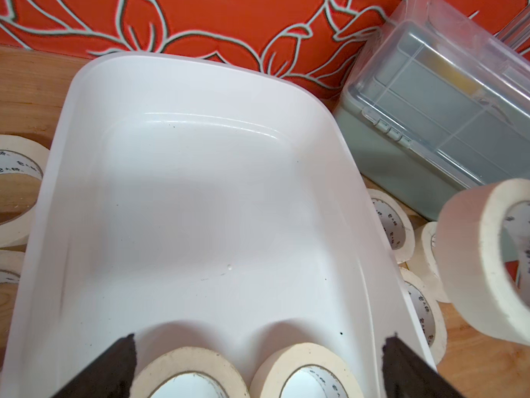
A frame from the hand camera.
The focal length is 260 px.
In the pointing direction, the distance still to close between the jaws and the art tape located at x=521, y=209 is 11.7 centimeters.
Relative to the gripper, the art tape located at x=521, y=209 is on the right.
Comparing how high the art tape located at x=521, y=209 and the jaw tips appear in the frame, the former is higher.
